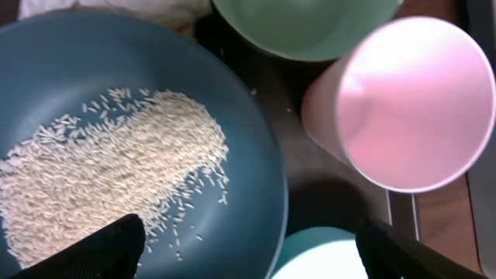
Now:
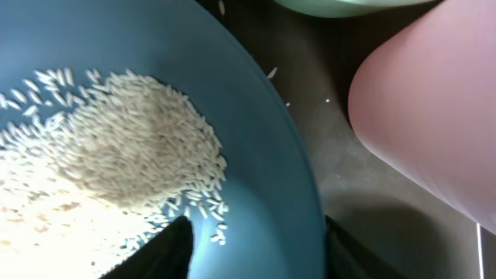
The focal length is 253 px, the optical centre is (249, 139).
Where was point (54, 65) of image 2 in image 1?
[119, 85]
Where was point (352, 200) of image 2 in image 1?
[305, 175]
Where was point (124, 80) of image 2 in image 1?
[164, 95]
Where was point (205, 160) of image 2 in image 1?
[214, 147]
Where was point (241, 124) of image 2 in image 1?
[235, 124]
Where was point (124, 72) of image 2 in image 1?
[164, 90]
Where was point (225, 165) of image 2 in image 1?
[227, 150]
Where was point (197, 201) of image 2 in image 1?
[208, 174]
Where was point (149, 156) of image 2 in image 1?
[178, 143]
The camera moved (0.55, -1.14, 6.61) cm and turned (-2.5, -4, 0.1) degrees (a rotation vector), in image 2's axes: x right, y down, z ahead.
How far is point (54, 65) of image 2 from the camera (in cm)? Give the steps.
Match in image 1: (119, 85)
Lens distortion: small
Without the rotation = (119, 85) rotated by (2.5, 4, -0.1) degrees = (139, 76)
Shift in x = 139 - 54 = 85 px
Pixels from centre = 139 - 249 = -110 px
Depth = (focal length · move right - pixels from centre · move ahead) / shift = (253 · 0.55 - (-110) · 6.61) / 85 = (139.15 - (-727.1)) / 85 = 866.25 / 85 = 10.2 cm
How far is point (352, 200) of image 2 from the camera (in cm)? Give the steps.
Match in image 1: (305, 175)
Lens distortion: small
Without the rotation = (305, 175) rotated by (2.5, 4, -0.1) degrees = (324, 164)
Shift in y = 164 - 200 = -36 px
Pixels from centre = 164 - 139 = 25 px
Depth = (focal length · move down - pixels from centre · move ahead) / shift = (253 · (-1.14) - 25 · 6.61) / (-36) = (-288.42 - 165.25) / (-36) = -453.67 / (-36) = 12.6 cm
